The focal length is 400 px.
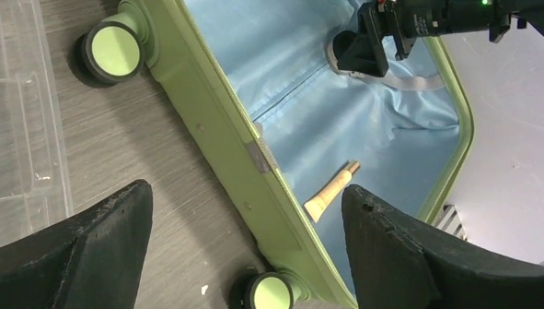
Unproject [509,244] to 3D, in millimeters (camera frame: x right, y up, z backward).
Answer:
(448, -170, -777)

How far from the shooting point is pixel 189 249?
419 mm

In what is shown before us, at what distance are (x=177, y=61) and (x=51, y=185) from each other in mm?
157

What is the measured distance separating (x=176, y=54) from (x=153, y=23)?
3.7cm

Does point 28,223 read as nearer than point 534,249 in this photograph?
Yes

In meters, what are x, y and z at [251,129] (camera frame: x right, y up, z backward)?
(-0.018, 0.022, -0.342)

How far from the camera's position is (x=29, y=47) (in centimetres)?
34.3

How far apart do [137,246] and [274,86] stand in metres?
0.42

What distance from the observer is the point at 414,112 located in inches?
26.32

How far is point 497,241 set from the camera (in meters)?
0.79

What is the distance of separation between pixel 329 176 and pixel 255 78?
0.582 ft

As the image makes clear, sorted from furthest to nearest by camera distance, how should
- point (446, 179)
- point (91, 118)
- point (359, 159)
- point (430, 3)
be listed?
point (359, 159), point (446, 179), point (430, 3), point (91, 118)

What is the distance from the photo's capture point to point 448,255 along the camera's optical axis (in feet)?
0.26

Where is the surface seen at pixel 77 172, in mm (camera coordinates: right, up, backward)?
(-179, -16, -357)

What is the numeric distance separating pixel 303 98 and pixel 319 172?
0.11m

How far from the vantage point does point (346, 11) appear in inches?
24.37

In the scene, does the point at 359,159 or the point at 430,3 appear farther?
the point at 359,159

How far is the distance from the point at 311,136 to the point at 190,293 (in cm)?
25.8

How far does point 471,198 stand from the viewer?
2.573 feet

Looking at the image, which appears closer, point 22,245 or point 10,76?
point 22,245

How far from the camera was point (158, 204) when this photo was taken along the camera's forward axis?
0.40 m

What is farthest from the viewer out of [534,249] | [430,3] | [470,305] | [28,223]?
[534,249]

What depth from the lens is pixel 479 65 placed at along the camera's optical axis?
2.204 feet
